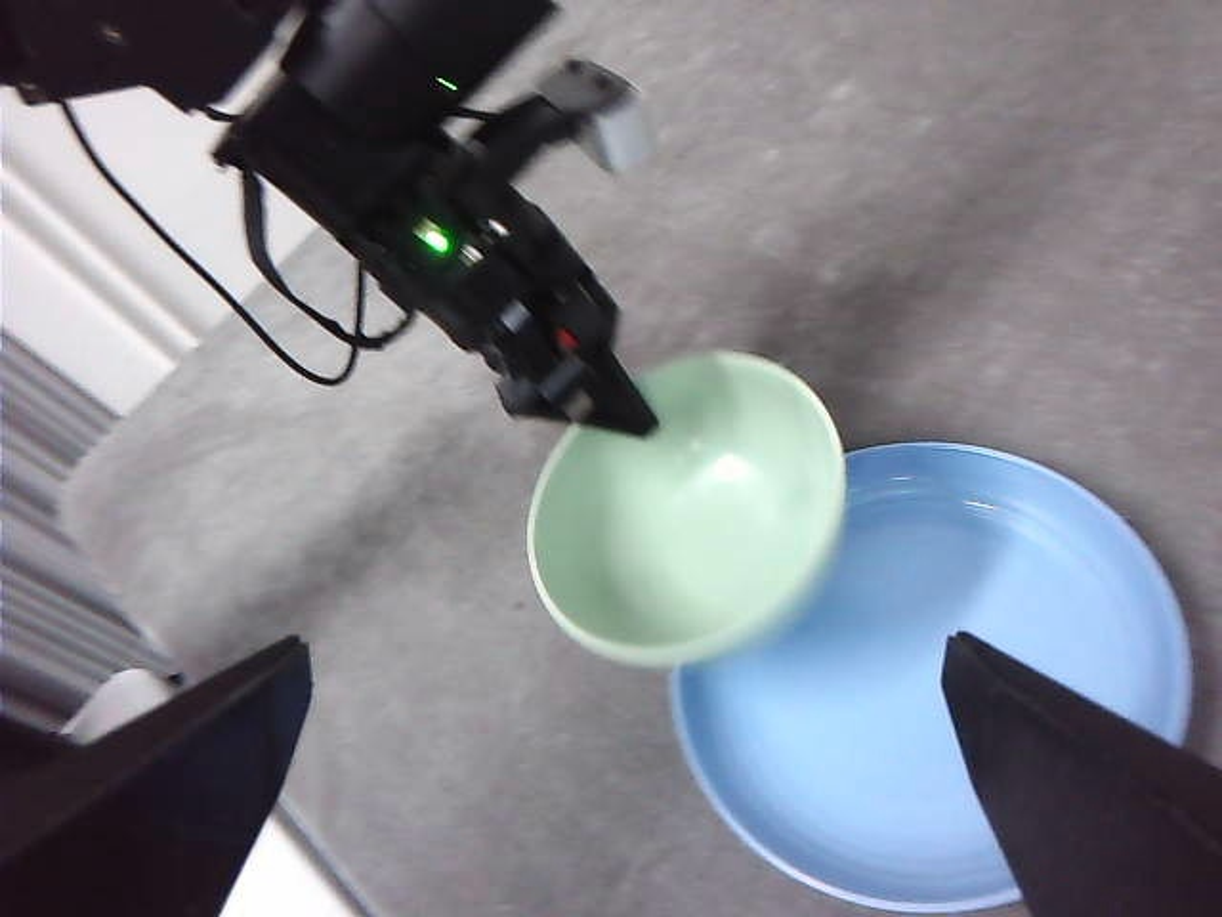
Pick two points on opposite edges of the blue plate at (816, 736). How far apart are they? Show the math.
Actual size ≈ 19.5 cm
Edges: (791, 876), (1095, 498)
Size in the image = √((1095 - 791)² + (876 - 498)²) = 485 px
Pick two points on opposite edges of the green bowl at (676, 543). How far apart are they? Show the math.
Actual size ≈ 14.1 cm
Edges: (553, 613), (827, 416)
Size in the image = √((827 - 553)² + (613 - 416)²) = 337 px
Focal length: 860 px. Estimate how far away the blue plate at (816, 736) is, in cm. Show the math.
Distance from the camera = focal length · actual size / size in the image = 860 · 19.5 / 485 = 34.6 cm
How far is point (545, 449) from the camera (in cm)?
53.1
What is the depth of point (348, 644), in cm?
50.3
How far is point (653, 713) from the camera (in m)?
0.405
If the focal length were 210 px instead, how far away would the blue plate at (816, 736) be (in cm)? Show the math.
Distance from the camera = focal length · actual size / size in the image = 210 · 19.5 / 485 = 8.4 cm
